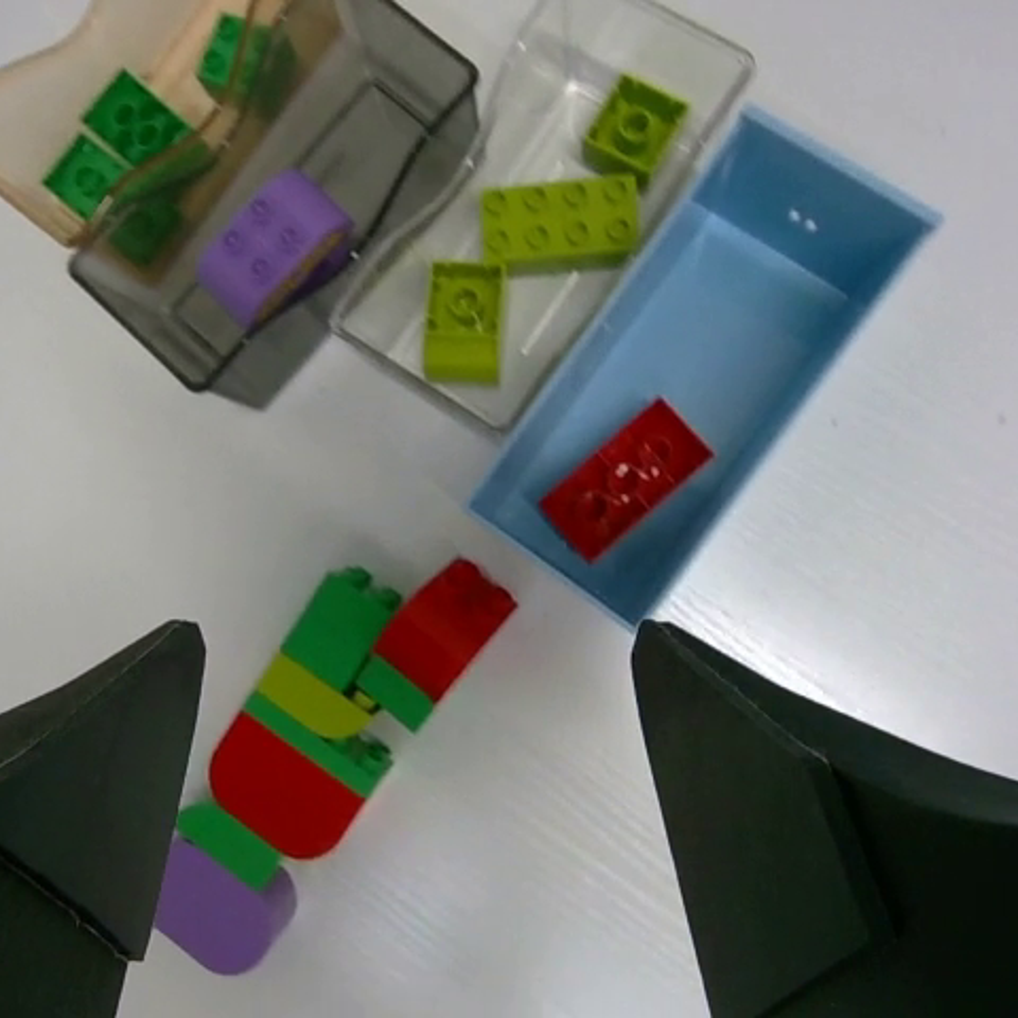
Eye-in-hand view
**Question:** To grasp the purple brick near (291,227), what opening width is needed (inches)?
**Answer:** 1.5 in

**Question:** Determine the length of the purple brick near (291,227). I need it in inches.
**Answer:** 2.4 in

**Question:** If I'm looking through this camera, how far away is the light blue bin (inches)?
**Answer:** 13.5 in

